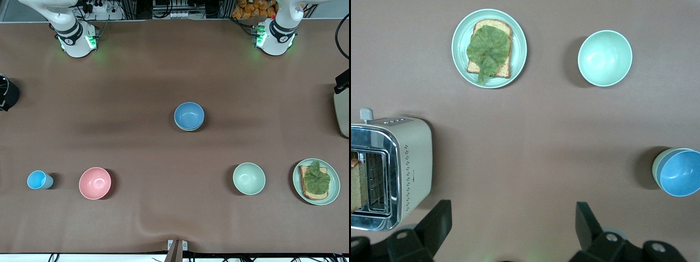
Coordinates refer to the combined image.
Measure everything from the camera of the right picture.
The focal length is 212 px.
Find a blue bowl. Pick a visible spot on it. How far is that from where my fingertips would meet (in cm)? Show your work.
Where the fingertips would meet: at (513, 213), depth: about 16.4 cm
Blue bowl: at (681, 173), depth: about 60.6 cm
Ahead = object depth - fingertip depth = 60.6 - 16.4 = 44.2 cm
Right of the fingertips: about 45.7 cm
Down from the fingertips: about 5.5 cm
Straight-line distance = sqrt(ahead^2 + right^2 + down^2) = sqrt(44.2^2 + 45.7^2 + 5.5^2) = 63.8 cm
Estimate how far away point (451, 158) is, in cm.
64.0
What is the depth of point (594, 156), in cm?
62.7
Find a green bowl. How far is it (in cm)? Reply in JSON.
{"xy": [656, 166], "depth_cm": 58.6}
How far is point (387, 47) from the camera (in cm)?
58.1
